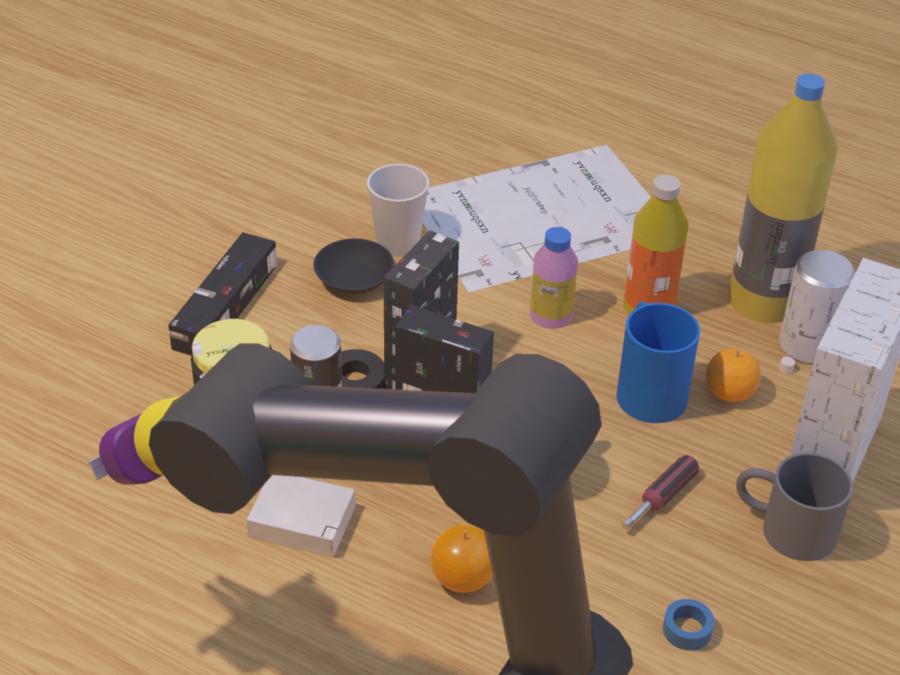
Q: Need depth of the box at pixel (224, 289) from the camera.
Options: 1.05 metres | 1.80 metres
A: 1.80 metres
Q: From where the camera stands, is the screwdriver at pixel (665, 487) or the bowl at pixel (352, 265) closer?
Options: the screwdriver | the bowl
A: the screwdriver
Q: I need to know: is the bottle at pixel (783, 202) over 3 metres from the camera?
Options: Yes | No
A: No
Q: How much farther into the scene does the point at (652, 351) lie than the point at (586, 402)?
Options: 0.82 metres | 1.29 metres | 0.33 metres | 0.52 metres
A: 0.52 metres
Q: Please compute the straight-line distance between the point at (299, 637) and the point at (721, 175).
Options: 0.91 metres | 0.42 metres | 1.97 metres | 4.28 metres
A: 0.91 metres
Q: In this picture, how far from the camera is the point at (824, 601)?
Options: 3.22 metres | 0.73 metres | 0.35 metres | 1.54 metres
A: 1.54 metres
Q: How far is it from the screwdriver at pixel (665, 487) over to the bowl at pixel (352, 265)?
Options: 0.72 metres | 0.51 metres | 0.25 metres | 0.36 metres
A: 0.51 metres
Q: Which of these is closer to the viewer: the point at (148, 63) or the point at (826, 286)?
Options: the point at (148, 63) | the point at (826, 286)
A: the point at (826, 286)
